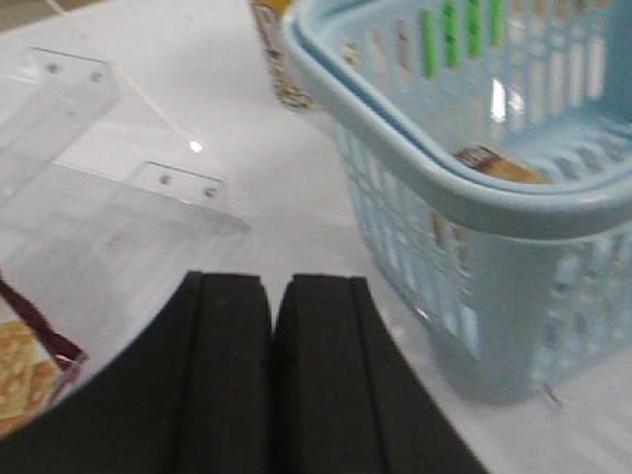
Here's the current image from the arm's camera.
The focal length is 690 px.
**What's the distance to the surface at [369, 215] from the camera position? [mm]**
The image puts the surface at [369, 215] at a depth of 453 mm.

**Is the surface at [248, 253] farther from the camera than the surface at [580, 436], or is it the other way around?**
Of the two, the surface at [248, 253] and the surface at [580, 436], the farther is the surface at [248, 253].

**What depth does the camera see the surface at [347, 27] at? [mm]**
Relative to the camera, the surface at [347, 27] sits at a depth of 418 mm.

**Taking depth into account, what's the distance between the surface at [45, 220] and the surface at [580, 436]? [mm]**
Straight-line distance, the surface at [45, 220] to the surface at [580, 436]: 424 mm.

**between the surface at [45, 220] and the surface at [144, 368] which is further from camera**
In this photo, of the surface at [45, 220] and the surface at [144, 368], the more distant one is the surface at [45, 220].

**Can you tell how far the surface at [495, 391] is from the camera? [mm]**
The distance from the camera to the surface at [495, 391] is 421 mm.

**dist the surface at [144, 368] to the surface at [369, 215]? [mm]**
The Euclidean distance from the surface at [144, 368] to the surface at [369, 215] measures 372 mm.

